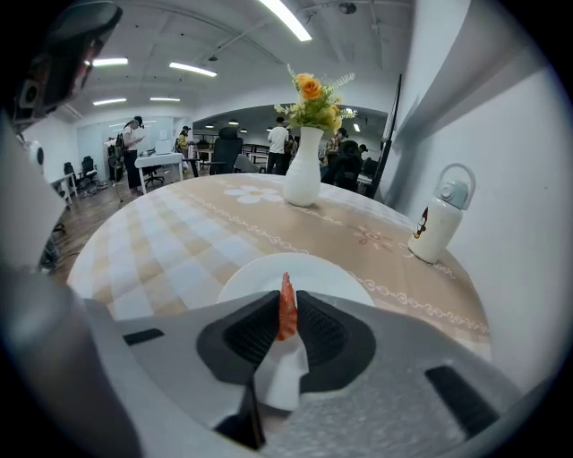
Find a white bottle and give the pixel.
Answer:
[439, 224]

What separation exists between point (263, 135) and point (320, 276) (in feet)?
18.013

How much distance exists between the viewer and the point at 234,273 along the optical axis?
0.147m

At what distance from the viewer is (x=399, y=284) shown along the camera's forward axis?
0.526 ft

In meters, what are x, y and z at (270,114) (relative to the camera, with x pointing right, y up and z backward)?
(-0.608, 3.855, -3.829)

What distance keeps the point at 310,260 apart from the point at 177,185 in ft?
1.727

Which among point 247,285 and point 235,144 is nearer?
point 247,285

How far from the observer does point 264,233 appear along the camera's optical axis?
0.754ft

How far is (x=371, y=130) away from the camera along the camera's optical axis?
3583mm

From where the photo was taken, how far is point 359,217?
369 millimetres

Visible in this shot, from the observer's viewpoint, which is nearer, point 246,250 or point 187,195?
point 246,250

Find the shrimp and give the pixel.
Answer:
(286, 301)

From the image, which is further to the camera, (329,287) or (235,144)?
(235,144)

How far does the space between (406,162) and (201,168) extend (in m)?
6.233

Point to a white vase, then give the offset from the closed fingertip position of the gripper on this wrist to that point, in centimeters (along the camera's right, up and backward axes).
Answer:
[303, 178], offset (4.4, 17.4, -22.3)

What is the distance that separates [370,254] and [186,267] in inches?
11.03

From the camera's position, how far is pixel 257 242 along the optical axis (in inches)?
7.99

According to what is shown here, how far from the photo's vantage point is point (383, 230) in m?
0.320

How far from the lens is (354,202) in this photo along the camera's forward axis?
20.33 inches

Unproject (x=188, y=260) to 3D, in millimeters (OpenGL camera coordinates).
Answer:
(-127, -44, -146)
